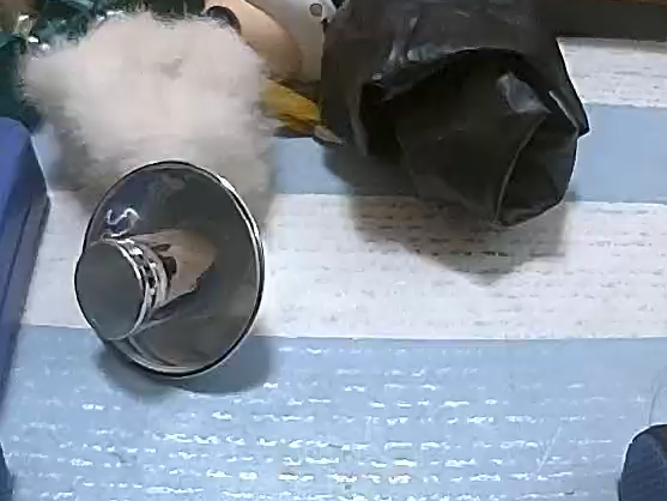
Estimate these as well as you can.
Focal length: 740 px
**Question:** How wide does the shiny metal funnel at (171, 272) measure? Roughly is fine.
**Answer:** about 31 mm

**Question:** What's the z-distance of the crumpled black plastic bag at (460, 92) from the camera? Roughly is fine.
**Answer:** about 129 mm

